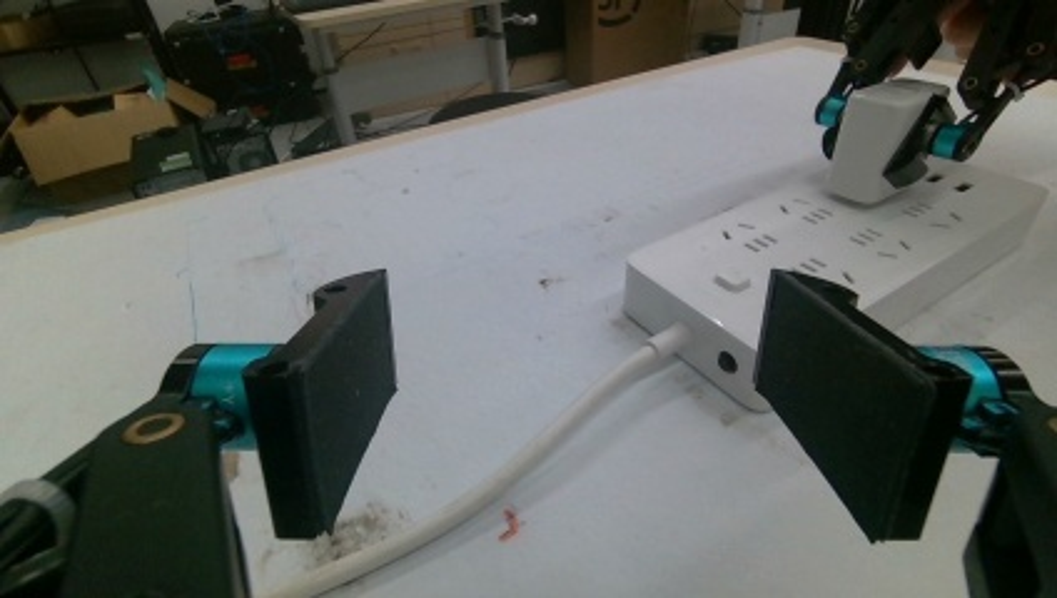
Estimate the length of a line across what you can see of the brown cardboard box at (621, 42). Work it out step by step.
Actual span ≈ 59.0 cm
Opposite edges: (567, 42), (684, 42)
Span in the image = 684 - 567 = 117 px
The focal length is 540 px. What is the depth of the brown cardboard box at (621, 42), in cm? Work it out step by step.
Depth = focal length * actual span / span in the image = 540 * 59.0 / 117 = 272.3 cm
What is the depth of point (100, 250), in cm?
35.4
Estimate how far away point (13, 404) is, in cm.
24.6
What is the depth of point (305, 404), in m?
0.071
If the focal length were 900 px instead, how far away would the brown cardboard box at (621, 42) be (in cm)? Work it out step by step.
Depth = focal length * actual span / span in the image = 900 * 59.0 / 117 = 453.8 cm
